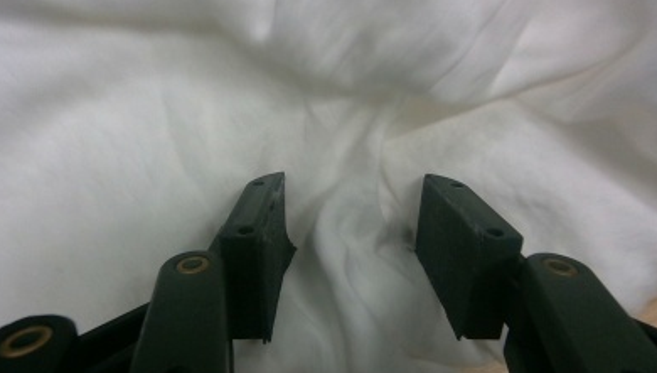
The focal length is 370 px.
Depth of the spot at 110,292 from the viewer? Answer in metres. Leave out the unit.
0.10
The spot at 152,61 or the spot at 472,196: which one is nearer the camera?
spot at 472,196
Who's farther from the camera here, the spot at 341,189 or the spot at 342,331?
spot at 341,189
how far is the spot at 341,189 from the spot at 152,61 in real life
Answer in metres. Leave out the unit.
0.09
Say the depth of the spot at 610,218. Answer in metres. Leave out the unit.
0.11
Along the viewing direction, how far away is the spot at 113,186? Answer in metres. Leave out the unit.
0.12
Find the real distance, not the image one, between the spot at 110,292 and the spot at 113,186. Answer in metres. Leave out the unit.
0.03
